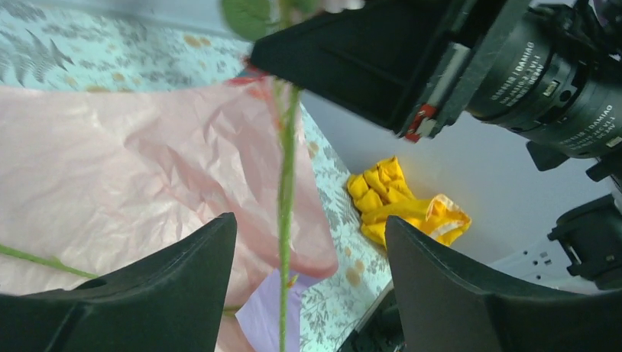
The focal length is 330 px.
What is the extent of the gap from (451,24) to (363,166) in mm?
769

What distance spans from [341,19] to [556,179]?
0.73 metres

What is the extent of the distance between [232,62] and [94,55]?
1.010ft

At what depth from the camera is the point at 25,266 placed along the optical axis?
32.6cm

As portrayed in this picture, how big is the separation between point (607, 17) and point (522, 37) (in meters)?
0.05

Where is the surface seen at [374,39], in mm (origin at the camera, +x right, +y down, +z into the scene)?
(30, -65, 155)

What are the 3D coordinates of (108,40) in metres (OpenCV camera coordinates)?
(-0.346, -0.231, 0.563)

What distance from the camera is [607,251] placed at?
367 mm

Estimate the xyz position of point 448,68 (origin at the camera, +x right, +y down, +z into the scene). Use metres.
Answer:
(0.062, -0.048, 0.146)

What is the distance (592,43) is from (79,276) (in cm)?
46.5

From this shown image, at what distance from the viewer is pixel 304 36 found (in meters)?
0.16

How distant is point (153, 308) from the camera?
0.236 feet

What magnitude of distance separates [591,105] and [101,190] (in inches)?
18.95

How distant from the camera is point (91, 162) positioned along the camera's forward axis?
16.77 inches

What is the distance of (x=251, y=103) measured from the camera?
0.48 meters

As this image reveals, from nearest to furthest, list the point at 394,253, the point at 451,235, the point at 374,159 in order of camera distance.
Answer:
the point at 394,253, the point at 451,235, the point at 374,159

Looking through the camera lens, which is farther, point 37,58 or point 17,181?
point 37,58

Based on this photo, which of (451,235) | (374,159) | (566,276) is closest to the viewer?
(566,276)

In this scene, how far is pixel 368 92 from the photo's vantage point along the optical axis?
16.3 centimetres

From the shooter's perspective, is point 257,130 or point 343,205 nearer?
point 257,130

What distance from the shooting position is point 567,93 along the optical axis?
16.0cm

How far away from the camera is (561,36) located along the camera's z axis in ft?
0.51

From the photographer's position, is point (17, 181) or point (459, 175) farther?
point (459, 175)
